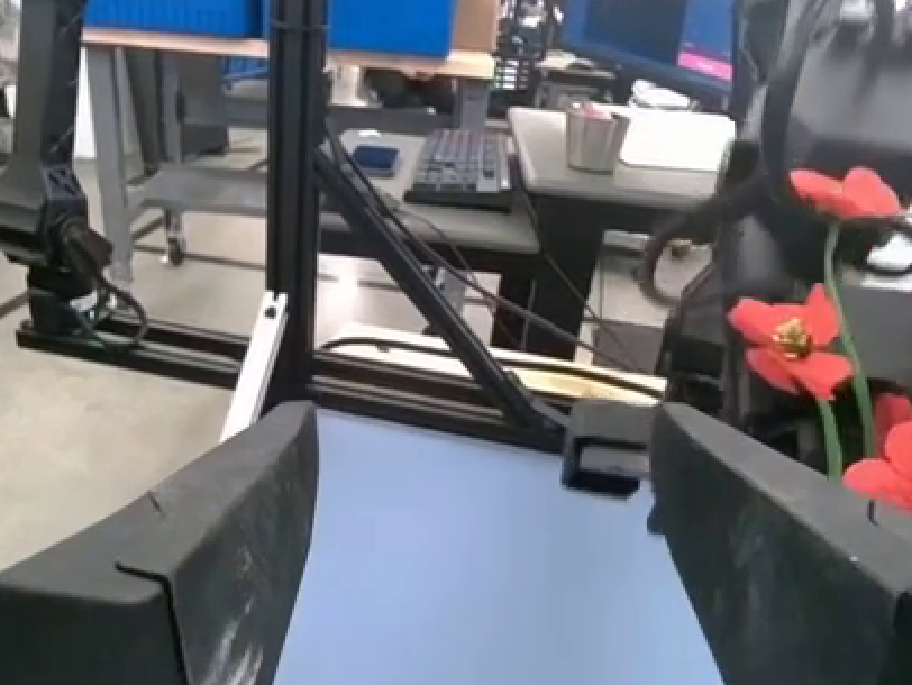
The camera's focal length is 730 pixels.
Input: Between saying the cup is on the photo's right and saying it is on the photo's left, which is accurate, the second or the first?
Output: the first
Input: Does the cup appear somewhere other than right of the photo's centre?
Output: no
